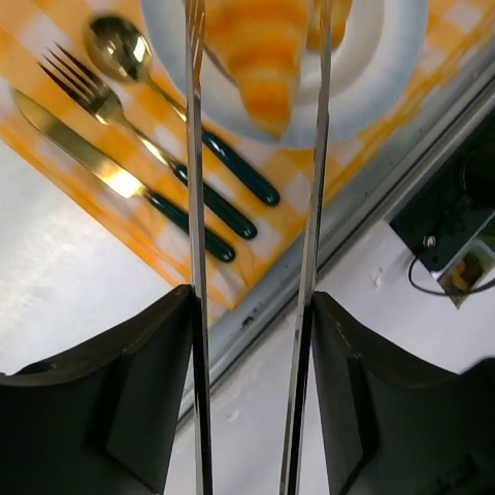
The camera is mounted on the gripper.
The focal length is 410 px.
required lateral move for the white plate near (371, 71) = Right
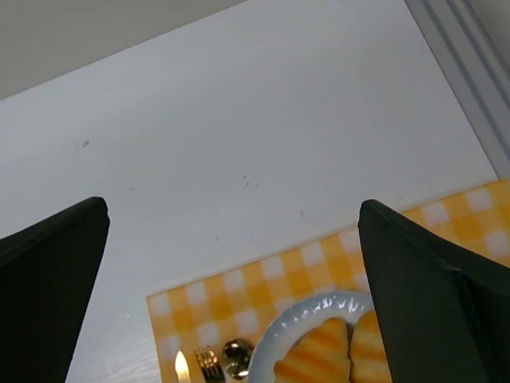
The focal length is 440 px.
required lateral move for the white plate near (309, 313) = Right
